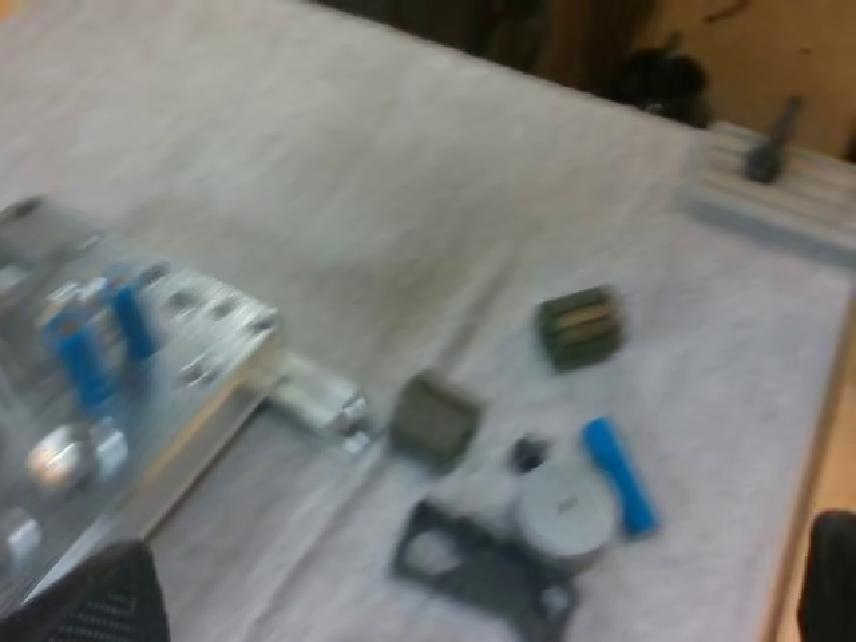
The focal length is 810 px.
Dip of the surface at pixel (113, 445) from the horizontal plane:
4 deg
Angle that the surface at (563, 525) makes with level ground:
4 deg
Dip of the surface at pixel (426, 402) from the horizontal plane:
4 deg
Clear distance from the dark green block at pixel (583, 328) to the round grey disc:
6.8 centimeters
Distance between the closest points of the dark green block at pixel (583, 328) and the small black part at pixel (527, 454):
4.7 centimeters
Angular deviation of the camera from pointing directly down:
38 deg
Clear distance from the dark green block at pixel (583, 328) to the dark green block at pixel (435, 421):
6.1 centimeters
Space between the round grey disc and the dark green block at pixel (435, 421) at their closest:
3.2 centimeters
